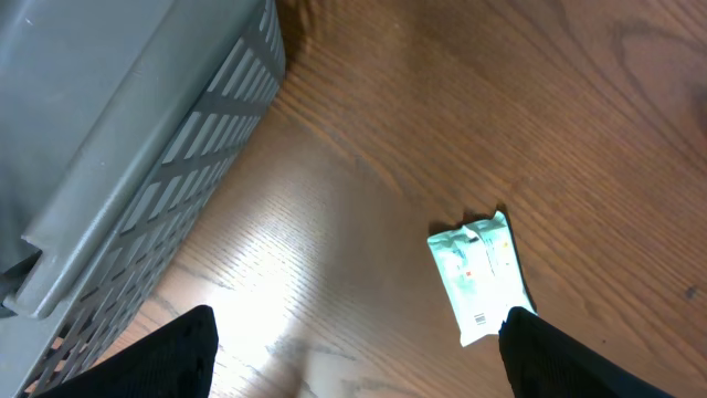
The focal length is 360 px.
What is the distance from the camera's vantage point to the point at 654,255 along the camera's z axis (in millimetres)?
392

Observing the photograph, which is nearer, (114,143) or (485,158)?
(114,143)

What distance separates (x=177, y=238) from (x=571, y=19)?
1.413ft

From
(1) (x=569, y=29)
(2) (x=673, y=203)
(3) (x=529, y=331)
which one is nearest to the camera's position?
(3) (x=529, y=331)

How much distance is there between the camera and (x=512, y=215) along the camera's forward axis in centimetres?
38.2

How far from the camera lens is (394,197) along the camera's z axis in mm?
377

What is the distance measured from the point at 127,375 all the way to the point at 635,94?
469 millimetres

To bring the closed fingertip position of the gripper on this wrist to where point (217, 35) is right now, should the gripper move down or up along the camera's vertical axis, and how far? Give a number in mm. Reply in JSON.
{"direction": "up", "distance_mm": 86}

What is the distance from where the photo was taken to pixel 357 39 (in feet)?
1.159

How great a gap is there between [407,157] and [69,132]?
0.335 meters

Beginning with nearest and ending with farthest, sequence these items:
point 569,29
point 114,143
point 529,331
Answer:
1. point 529,331
2. point 114,143
3. point 569,29

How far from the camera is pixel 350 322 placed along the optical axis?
0.397m

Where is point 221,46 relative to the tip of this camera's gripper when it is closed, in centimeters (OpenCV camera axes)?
(-4.3, -8.4, 2.2)

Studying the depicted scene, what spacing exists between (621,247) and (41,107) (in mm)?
614

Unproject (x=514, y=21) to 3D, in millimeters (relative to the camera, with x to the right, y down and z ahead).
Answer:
(157, -177, 353)

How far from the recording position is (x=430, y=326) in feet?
1.311

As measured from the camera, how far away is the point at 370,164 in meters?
0.371

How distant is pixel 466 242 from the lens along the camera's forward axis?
0.363m

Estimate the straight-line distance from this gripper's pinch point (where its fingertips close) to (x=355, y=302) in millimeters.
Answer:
309

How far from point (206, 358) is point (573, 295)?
1.377 ft

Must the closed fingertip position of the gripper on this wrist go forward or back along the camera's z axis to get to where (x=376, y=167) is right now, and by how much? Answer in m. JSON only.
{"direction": "forward", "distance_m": 0.277}

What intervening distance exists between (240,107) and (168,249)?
0.155 metres

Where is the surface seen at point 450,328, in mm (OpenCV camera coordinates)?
(105, 145, 400)

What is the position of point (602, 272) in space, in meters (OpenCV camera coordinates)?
(0.273, 0.081, 0.394)

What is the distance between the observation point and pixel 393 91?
36.1 centimetres

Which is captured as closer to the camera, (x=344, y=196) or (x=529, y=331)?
(x=529, y=331)
